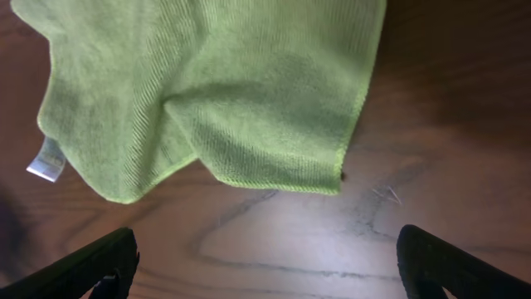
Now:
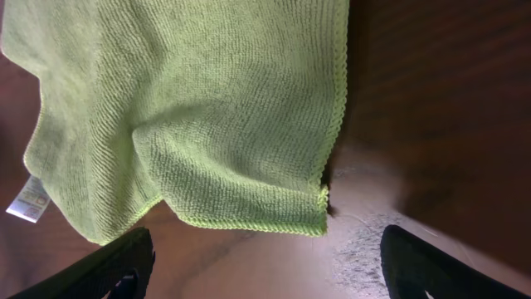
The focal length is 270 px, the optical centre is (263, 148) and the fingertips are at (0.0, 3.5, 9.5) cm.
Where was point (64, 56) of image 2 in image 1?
[94, 24]
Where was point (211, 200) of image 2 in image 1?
[246, 165]
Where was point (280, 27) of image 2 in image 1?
[320, 30]
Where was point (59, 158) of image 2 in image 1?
[76, 121]
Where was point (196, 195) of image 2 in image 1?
[234, 161]
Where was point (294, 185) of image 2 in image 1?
[324, 155]
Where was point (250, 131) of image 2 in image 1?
[289, 111]
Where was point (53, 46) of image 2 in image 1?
[82, 13]
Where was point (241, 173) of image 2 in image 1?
[278, 144]
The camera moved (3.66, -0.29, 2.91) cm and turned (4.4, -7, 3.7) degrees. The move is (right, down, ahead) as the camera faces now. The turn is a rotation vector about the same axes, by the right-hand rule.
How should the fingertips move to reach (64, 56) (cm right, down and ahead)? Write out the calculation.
Match in image 1: (94, 24)
Lens distortion: small
With the camera's turn undone = (94, 24) rotated by (-4.4, 7, -3.7) degrees = (135, 64)
Disparity in x = 135 - 64 = 71 px
Pixels from centre = 135 - 263 = -128 px
Depth = (focal length * move right - pixels from centre * move ahead) / disparity = (270 * 3.66 - (-128) * 2.91) / 71 = (988.2 - (-372.48)) / 71 = 1360.68 / 71 = 19.2 cm
Right of the camera: about -14.3 cm
Down from the camera: about -6.6 cm
From the fingertips = (right, down, depth) - fingertips = (-14.3, -6.6, 19.2) - (0.0, 3.5, 9.5) = (-14.3, -10.1, 9.7) cm
Would the fingertips close on that exact spot? no
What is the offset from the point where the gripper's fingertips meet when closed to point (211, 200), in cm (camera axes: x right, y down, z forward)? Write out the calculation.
Match in image 1: (246, 165)
Lens distortion: small
With the camera's turn undone = (246, 165) rotated by (-4.4, 7, -3.7) degrees = (281, 186)
Disparity in x = 281 - 211 = 70 px
Pixels from centre = 281 - 263 = 18 px
Depth = (focal length * move right - pixels from centre * move ahead) / disparity = (270 * 3.66 - 18 * 2.91) / 70 = (988.2 - 52.38) / 70 = 935.82 / 70 = 13.4 cm
Right of the camera = (x - centre x) * depth / focal length = (211 - 263) * 13.4 / 270 = -2.6 cm
Down from the camera = (y - centre y) * depth / focal length = (200 - 148) * 13.4 / 270 = 2.6 cm
From the fingertips = (right, down, depth) - fingertips = (-2.6, 2.6, 13.4) - (0.0, 3.5, 9.5) = (-2.6, -0.9, 3.9) cm
Would the fingertips close on that exact spot? no
